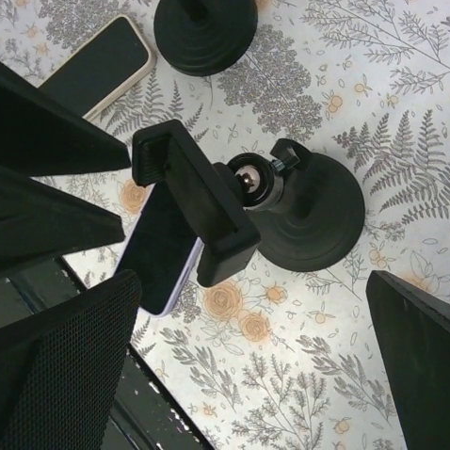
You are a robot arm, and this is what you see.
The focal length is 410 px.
Operator: Is the gripper lined up with the phone stand at [206, 26] to within 50 mm?
Robot: no
Operator: What is the remaining forward travel for the fingers to reach the phone stand at [206, 26]? I need it in mm.
Robot: 339
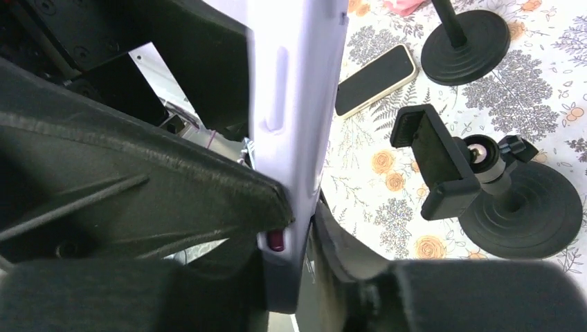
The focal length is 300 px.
Operator: What is the remaining forward travel for the fingers to reach the phone stand at [465, 48]? I need it in mm.
Robot: 310
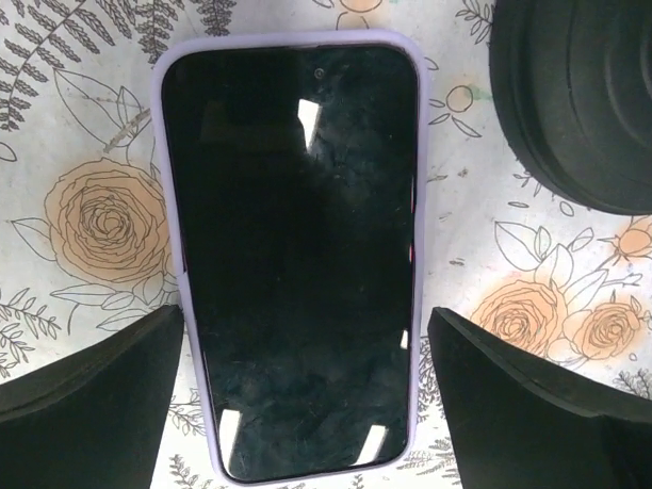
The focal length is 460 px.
Operator: What is the remaining forward travel for the fingers to reach the phone at [288, 111]? I need it in mm.
Robot: 32
